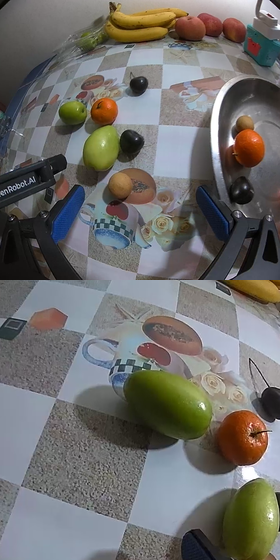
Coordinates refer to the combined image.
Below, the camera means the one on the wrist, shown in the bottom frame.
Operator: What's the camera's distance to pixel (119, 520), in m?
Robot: 0.132m
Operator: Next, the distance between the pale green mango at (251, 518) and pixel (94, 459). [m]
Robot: 0.100m
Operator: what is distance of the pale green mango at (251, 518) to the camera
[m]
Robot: 0.119m
